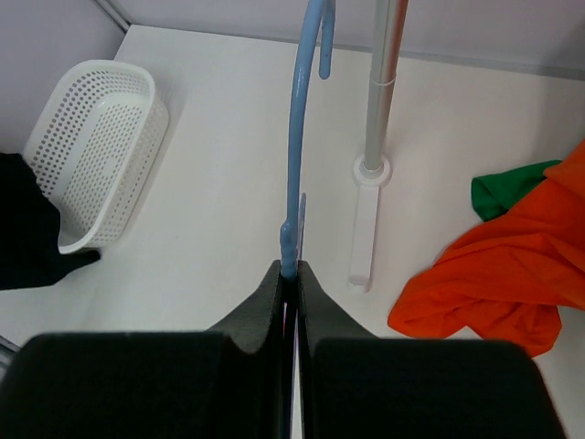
Prompt: What's the depth to point x=109, y=212? A rough figure will do.
Response: ~589 mm

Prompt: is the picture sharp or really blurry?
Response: fairly sharp

Prompt: Estimate how far from the lens the post located at x=384, y=91 is. A rough figure will do.
Response: ~334 mm

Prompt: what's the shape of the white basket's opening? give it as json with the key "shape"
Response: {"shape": "rounded rectangle"}

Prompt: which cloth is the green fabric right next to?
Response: the green fabric is next to the orange cloth.

